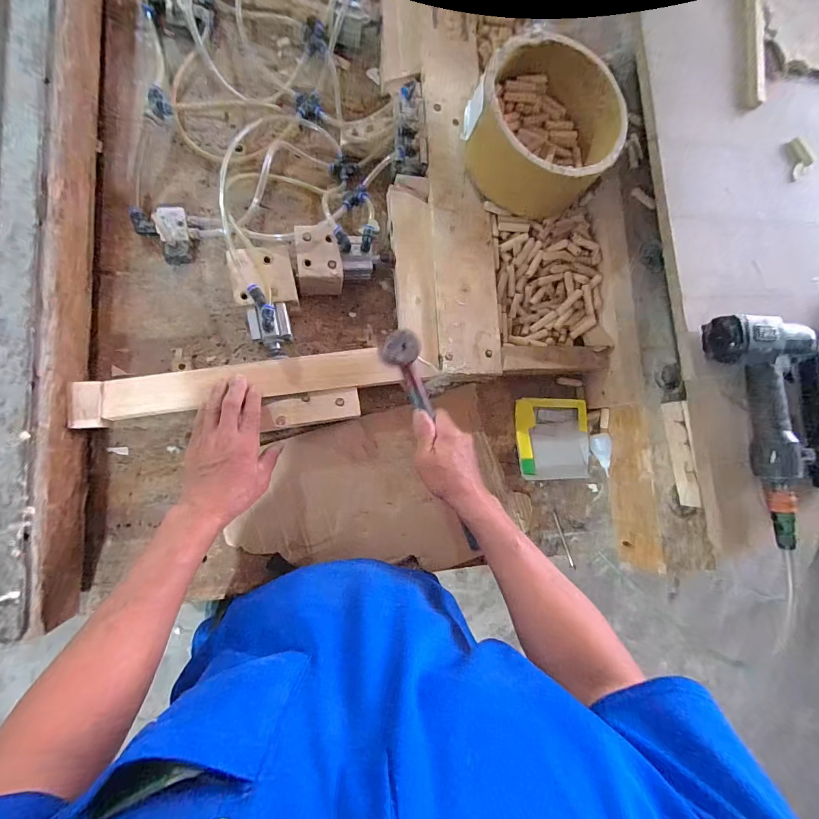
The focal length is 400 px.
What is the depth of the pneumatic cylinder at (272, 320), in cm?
54.7
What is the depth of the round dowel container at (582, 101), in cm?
60.8
